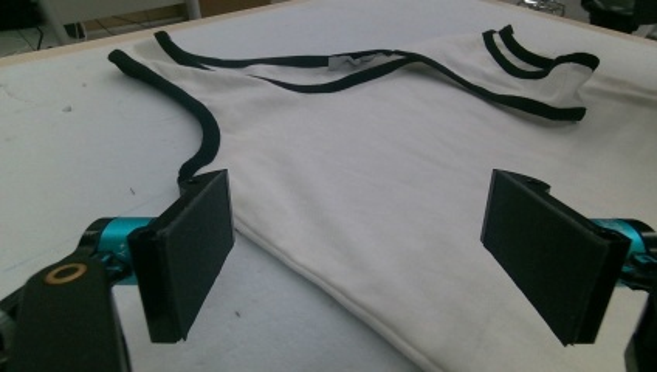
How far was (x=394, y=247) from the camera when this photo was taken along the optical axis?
0.151 m

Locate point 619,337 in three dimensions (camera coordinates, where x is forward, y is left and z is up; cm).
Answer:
(12.4, -10.7, -5.6)

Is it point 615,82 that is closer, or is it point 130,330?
point 130,330

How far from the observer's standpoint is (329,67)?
28.6cm

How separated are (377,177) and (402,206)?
0.079 feet

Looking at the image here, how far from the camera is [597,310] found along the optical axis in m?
0.067

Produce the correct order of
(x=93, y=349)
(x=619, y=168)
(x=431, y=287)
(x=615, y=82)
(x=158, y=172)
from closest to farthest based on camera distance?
1. (x=93, y=349)
2. (x=431, y=287)
3. (x=158, y=172)
4. (x=619, y=168)
5. (x=615, y=82)

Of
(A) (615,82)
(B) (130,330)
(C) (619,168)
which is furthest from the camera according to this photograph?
(A) (615,82)

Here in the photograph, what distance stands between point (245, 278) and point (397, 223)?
74 mm

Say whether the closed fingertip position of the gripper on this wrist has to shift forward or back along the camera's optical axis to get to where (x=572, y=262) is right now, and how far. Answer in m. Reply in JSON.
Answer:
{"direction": "back", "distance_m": 0.043}

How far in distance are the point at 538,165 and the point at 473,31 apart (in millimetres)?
254

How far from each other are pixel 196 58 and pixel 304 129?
0.441 feet

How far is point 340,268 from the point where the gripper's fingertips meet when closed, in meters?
0.039

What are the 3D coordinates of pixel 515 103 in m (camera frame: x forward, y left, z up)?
(0.255, -0.142, 0.064)

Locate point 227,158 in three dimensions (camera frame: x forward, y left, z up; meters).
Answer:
(0.190, 0.057, 0.015)

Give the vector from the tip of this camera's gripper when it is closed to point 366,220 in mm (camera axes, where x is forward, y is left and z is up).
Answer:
(48, -8, -9)

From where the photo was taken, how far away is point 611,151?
0.222 metres

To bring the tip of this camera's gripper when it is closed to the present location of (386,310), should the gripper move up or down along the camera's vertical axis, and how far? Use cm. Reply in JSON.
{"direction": "down", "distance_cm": 4.0}

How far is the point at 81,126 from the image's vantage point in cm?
20.4

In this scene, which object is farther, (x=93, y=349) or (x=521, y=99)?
(x=521, y=99)

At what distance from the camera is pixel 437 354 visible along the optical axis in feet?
0.386

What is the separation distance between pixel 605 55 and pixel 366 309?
0.423m

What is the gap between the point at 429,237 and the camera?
15.7 cm

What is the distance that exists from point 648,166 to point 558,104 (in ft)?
0.248

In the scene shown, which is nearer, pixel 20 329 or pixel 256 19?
pixel 20 329

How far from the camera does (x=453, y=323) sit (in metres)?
0.126

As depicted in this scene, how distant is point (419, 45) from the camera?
34.3 centimetres
